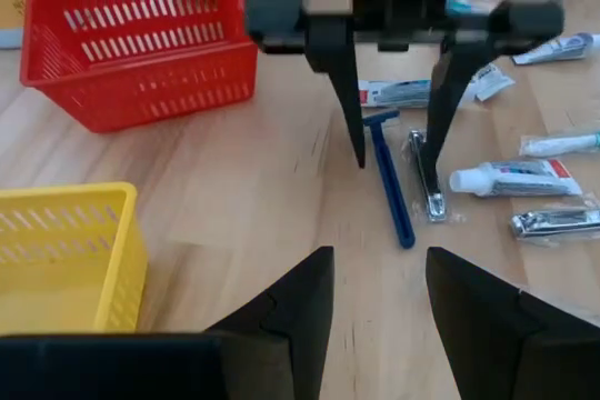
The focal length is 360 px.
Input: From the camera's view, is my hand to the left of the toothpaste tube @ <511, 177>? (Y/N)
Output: Y
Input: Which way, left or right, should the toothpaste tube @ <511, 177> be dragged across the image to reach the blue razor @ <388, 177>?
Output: Left
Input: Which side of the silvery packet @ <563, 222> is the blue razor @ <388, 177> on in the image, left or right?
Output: Left
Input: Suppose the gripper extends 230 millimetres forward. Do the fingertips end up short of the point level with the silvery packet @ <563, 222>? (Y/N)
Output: N
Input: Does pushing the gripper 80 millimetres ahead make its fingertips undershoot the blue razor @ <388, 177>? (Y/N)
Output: Y
